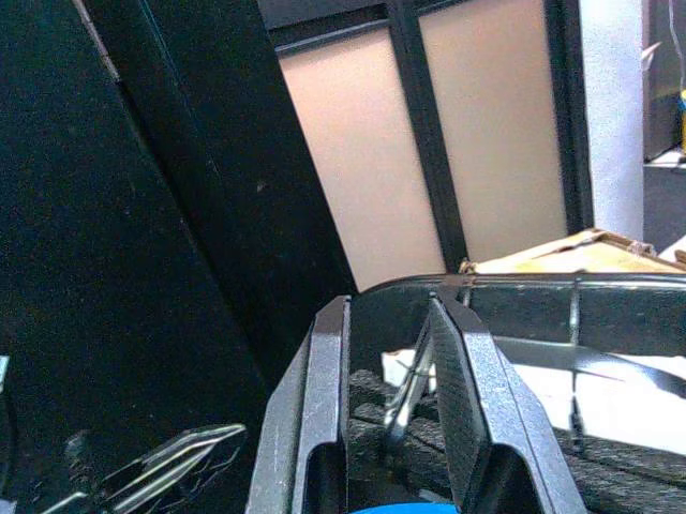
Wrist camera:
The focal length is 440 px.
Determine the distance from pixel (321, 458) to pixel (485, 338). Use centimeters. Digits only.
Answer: 4.0
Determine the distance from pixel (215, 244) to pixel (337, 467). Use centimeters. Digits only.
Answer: 35.0
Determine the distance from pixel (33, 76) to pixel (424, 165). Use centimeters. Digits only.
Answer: 67.2
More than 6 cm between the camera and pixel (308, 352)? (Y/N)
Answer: Y
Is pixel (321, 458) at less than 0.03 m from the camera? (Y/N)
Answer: N
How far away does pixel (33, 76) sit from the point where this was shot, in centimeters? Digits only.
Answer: 30.7
